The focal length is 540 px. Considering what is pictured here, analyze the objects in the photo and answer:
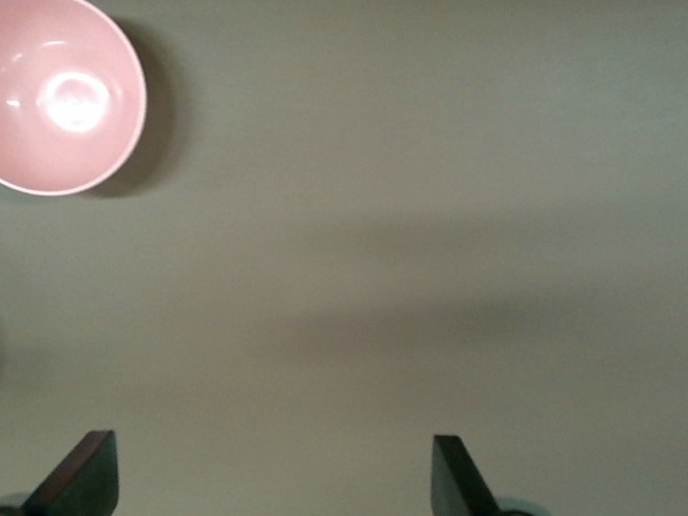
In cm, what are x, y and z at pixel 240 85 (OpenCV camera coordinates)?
(-8.1, -13.4, 40.9)

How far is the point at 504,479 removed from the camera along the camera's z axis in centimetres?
48.8

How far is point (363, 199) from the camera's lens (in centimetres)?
43.2

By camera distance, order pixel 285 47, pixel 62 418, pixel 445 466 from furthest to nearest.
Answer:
pixel 62 418
pixel 285 47
pixel 445 466

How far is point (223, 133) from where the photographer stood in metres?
0.413

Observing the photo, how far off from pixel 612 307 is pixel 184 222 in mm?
368

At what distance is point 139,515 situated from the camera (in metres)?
0.459

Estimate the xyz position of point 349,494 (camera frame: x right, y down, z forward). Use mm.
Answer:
(4, 209, 475)

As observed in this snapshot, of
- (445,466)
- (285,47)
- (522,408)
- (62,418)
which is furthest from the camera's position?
(522,408)

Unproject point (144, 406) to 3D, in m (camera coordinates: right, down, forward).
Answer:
(-0.168, 0.125, 0.443)

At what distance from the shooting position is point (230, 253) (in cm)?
42.9

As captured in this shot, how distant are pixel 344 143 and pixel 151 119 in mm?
151

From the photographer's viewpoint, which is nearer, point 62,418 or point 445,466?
point 445,466

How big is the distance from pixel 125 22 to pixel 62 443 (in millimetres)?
348

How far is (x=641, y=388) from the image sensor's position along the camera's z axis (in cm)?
48.7

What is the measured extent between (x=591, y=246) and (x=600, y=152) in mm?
78

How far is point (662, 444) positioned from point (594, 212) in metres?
0.226

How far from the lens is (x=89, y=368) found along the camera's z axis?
17.07 inches

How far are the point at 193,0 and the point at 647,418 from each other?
20.54 inches

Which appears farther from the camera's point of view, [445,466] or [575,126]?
[575,126]

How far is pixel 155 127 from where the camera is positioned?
40.8cm

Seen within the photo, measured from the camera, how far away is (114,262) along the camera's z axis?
0.421 m

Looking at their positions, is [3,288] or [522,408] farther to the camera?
[522,408]
